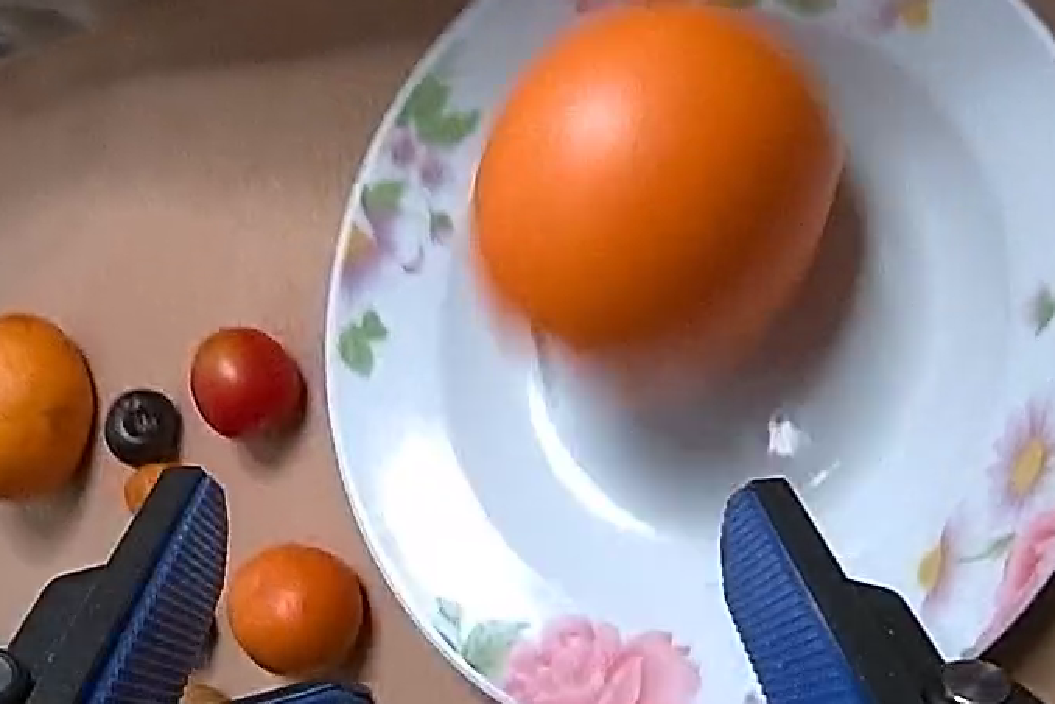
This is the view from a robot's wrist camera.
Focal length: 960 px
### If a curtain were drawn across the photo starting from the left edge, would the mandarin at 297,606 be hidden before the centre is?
Yes.

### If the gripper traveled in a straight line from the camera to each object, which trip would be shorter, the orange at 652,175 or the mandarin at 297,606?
The orange.

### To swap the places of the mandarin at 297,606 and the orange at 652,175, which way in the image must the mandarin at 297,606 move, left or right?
Right.

